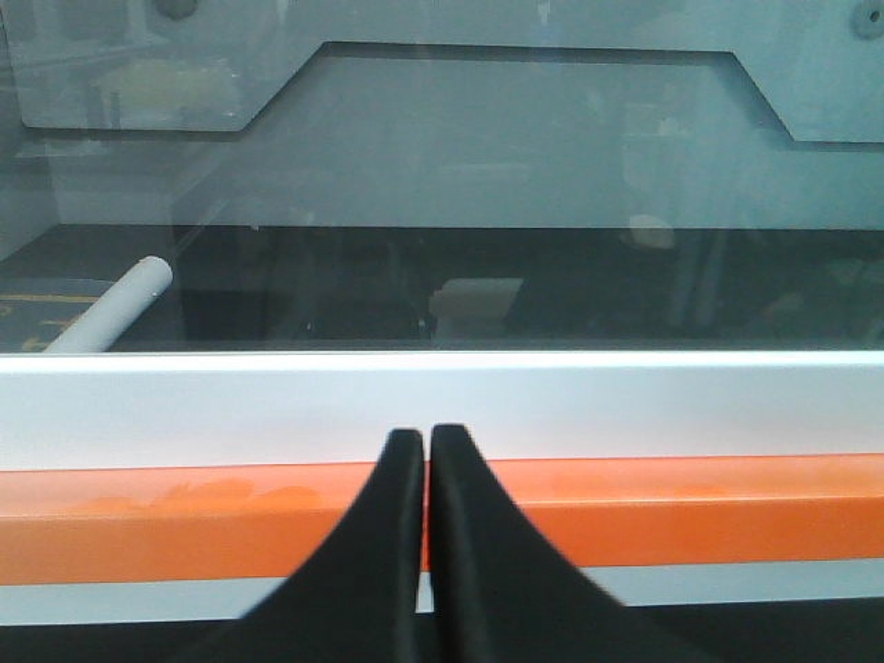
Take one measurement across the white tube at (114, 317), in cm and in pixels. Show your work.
True span ≈ 3.3 cm
Edge pixels: (98, 300), (125, 328)
Span in the image = √((125 - 98)² + (328 - 300)²) = 39 px
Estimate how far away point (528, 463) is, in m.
0.219
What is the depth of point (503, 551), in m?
0.078
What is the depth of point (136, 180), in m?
0.890
